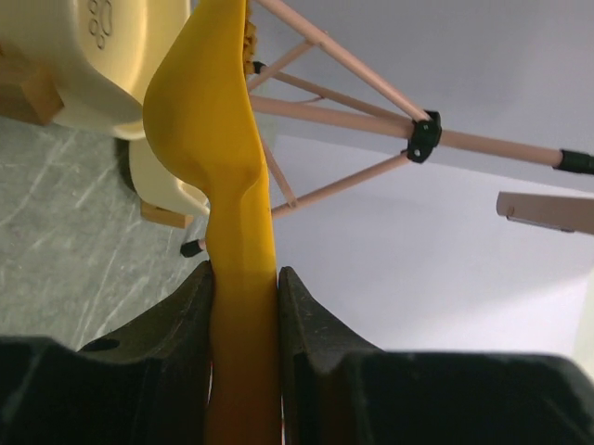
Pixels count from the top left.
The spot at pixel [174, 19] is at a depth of 258 mm.
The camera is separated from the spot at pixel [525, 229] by 1083 mm.
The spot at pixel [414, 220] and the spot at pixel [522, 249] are 283 mm apart.
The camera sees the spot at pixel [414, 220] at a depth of 1093 mm.
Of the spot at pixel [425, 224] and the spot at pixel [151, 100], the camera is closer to the spot at pixel [151, 100].
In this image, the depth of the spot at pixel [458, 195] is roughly 1097 mm.
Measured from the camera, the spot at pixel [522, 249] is 1079 mm away.
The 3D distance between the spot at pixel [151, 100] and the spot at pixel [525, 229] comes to 1142 mm.
